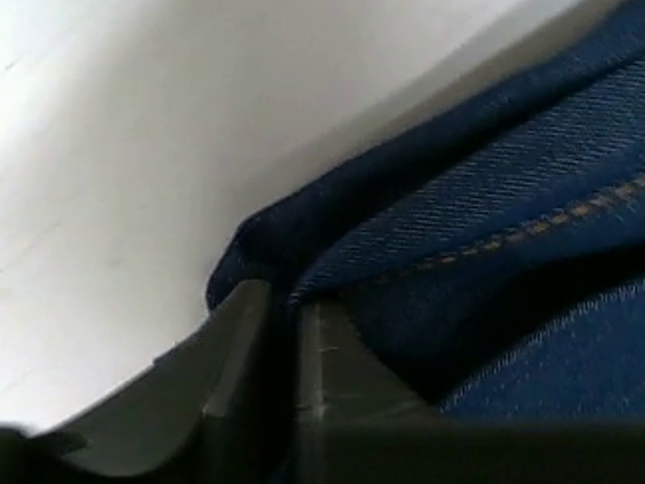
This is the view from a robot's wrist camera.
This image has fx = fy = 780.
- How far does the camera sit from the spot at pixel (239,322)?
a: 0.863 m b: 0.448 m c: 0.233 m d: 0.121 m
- d: 0.121 m
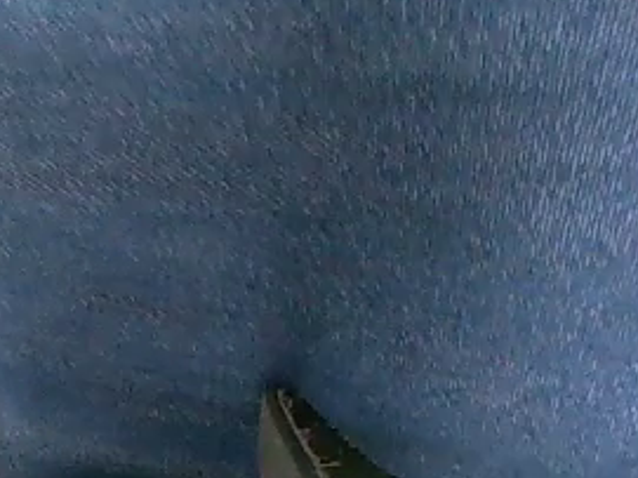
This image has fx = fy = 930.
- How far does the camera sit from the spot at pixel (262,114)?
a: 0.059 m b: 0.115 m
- b: 0.115 m
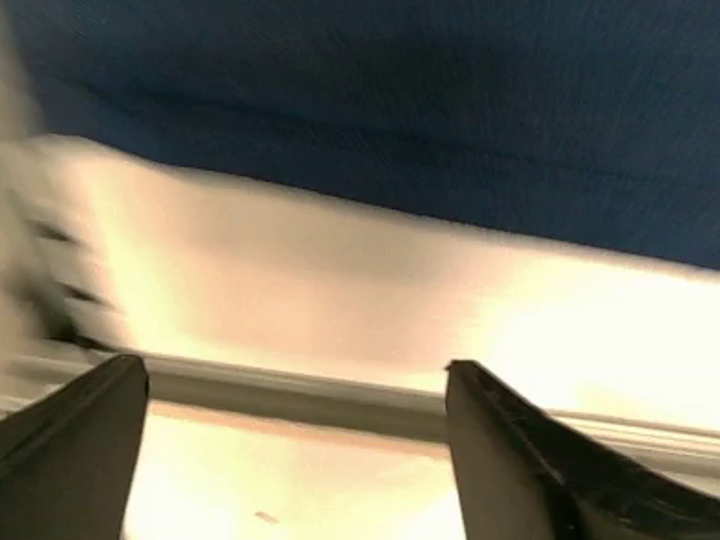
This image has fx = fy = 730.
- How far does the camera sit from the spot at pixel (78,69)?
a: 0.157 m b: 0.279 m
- a: 0.157 m
